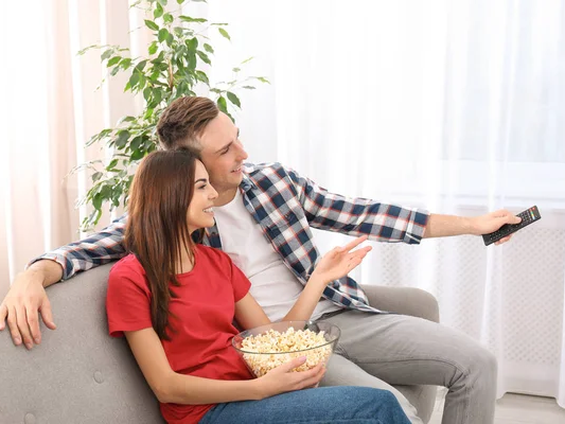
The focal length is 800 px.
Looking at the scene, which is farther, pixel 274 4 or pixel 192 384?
pixel 274 4

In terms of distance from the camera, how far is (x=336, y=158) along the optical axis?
121 inches

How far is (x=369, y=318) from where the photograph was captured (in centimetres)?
222

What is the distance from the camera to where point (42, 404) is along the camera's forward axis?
150 centimetres

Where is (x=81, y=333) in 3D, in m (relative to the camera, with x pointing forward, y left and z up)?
(1.67, 0.42, -0.25)

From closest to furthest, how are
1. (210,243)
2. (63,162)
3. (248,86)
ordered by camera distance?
(210,243), (248,86), (63,162)

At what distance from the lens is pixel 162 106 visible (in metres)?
3.05

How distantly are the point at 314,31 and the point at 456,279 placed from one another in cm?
109

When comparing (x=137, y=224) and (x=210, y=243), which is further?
(x=210, y=243)

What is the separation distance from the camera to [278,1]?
9.97ft

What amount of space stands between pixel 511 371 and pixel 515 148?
86 cm

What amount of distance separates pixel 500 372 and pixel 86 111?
6.50ft

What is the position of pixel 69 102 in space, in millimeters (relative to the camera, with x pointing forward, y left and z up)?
(3466, 916, 472)

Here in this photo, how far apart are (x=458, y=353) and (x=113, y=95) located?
73.8 inches

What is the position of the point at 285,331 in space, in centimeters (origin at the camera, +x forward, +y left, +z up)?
(190, -1, -28)

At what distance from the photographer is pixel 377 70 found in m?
3.00

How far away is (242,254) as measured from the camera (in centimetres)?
217

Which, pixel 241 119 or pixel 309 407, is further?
pixel 241 119

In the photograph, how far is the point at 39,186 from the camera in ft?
11.7

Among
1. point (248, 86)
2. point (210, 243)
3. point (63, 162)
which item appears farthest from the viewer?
point (63, 162)

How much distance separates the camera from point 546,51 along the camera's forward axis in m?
2.85

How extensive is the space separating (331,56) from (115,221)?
1295mm

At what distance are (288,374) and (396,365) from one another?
55 centimetres
